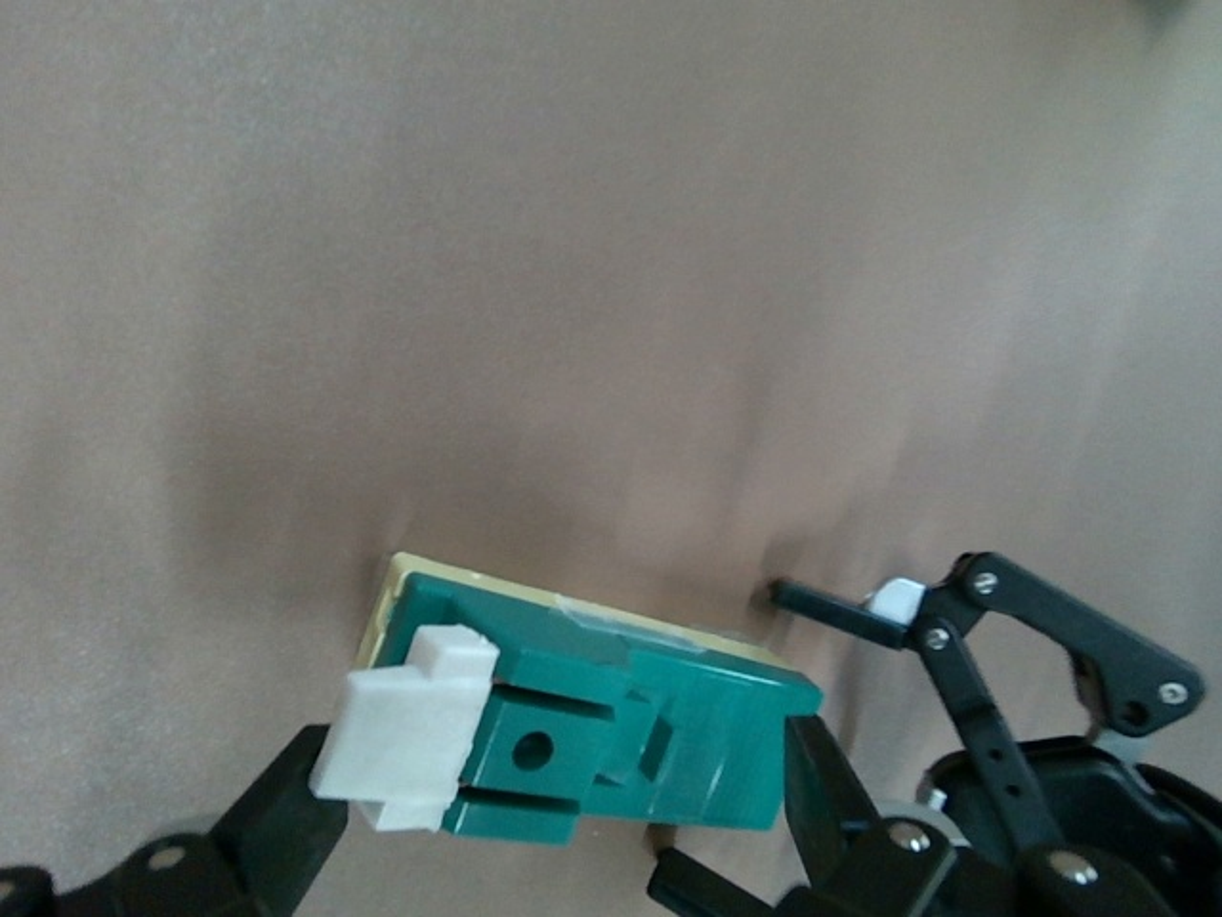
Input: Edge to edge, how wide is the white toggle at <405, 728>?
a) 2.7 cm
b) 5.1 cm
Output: a
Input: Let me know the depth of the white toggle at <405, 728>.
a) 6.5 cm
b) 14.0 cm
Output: b
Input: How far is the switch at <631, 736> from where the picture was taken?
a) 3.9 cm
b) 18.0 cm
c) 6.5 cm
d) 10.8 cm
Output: b
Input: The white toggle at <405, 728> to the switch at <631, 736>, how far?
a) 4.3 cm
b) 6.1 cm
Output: b
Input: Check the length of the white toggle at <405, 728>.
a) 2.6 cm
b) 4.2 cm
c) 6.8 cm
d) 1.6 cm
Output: b
